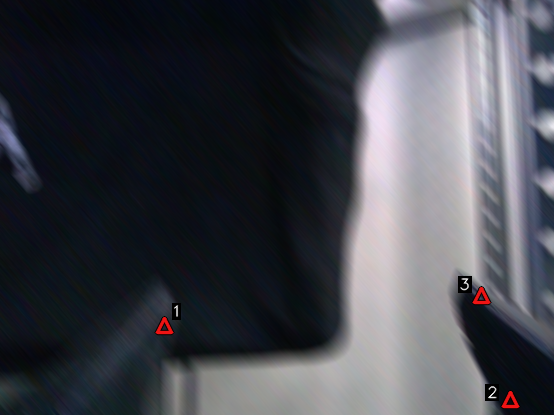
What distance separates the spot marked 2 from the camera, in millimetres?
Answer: ~78 mm
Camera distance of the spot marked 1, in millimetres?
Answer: ~95 mm
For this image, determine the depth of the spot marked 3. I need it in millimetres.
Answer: ~87 mm
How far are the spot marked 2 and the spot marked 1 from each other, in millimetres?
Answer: ~87 mm
